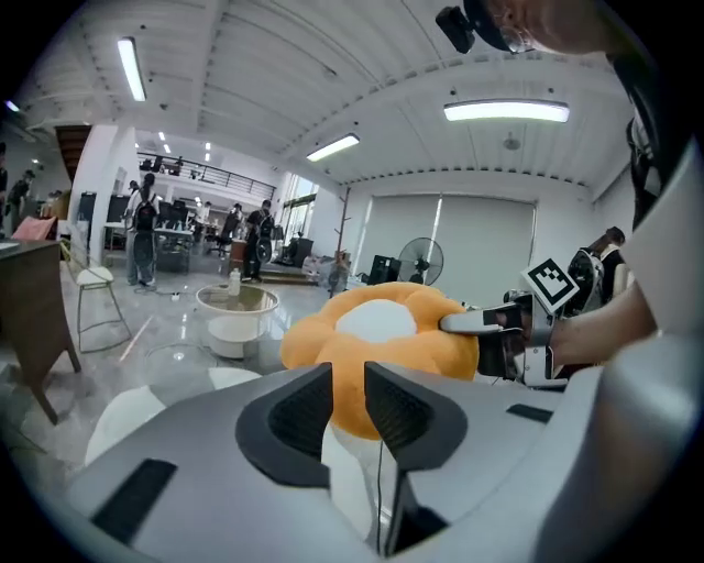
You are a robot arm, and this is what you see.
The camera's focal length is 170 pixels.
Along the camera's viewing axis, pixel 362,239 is 13.7 ft out.
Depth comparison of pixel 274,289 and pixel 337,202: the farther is pixel 337,202.
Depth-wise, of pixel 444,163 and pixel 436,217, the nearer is pixel 444,163.
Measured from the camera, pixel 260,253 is 9.3 ft away.
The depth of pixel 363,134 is 7.1 ft.
